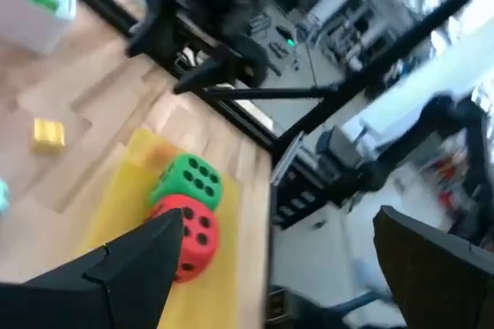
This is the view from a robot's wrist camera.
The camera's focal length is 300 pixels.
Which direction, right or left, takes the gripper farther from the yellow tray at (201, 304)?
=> Right
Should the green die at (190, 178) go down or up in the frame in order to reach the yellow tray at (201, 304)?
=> Down
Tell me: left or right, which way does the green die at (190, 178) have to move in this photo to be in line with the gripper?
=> Right
